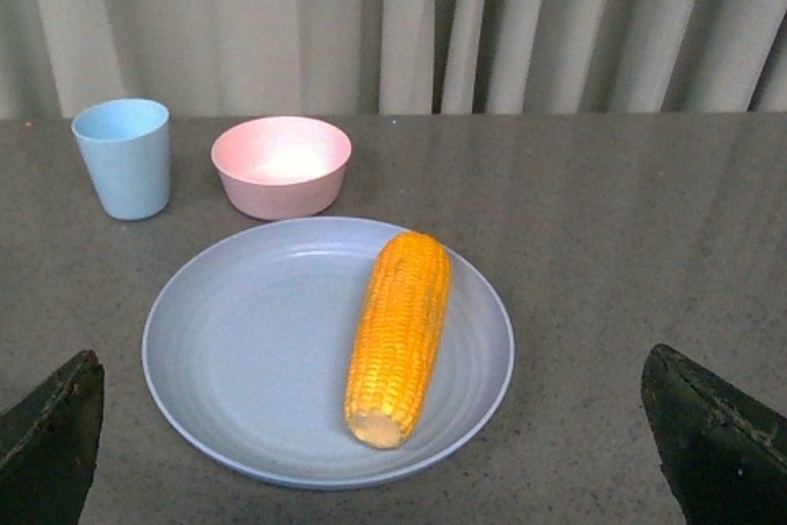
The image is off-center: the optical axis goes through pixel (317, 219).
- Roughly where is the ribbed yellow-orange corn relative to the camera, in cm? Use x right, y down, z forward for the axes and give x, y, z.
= (5.2, 5.1, 38.4)
